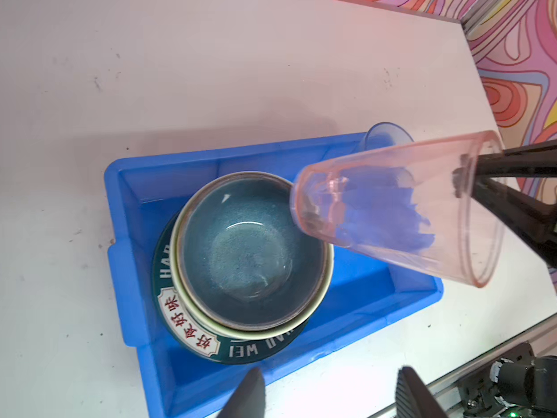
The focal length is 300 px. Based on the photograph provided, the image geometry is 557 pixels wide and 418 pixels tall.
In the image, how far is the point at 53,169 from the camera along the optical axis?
40.6cm

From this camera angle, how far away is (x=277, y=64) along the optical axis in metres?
0.532

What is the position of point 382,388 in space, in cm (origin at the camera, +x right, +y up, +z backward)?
(15.7, -25.2, -42.2)

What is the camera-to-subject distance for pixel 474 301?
0.503 meters

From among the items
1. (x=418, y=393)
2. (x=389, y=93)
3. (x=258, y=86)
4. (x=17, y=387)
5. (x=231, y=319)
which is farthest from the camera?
(x=389, y=93)

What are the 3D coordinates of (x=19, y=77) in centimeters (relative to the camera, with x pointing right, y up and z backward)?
(-30.4, 14.7, -42.6)

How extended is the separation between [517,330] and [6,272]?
0.779 metres

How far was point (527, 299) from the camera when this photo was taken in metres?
0.537

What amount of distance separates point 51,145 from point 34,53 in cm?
11.8

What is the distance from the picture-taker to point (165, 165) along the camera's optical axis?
13.37 inches

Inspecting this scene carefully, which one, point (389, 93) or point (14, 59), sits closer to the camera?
point (14, 59)

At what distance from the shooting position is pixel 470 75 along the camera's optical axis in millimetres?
677

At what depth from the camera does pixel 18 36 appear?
44.0 centimetres

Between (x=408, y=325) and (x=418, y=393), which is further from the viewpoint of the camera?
(x=408, y=325)

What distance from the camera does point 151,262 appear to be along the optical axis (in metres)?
0.370

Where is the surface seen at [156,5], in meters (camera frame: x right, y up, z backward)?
(-0.179, 0.290, -0.503)

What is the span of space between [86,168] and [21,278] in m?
0.129

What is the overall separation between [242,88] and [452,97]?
48.2 centimetres

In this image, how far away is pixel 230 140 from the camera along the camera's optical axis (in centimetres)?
47.1

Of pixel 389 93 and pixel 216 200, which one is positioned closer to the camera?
pixel 216 200

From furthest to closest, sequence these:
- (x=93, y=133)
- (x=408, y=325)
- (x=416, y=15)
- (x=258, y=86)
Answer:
1. (x=416, y=15)
2. (x=258, y=86)
3. (x=408, y=325)
4. (x=93, y=133)

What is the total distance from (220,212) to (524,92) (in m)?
0.780

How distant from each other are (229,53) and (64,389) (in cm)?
46.5
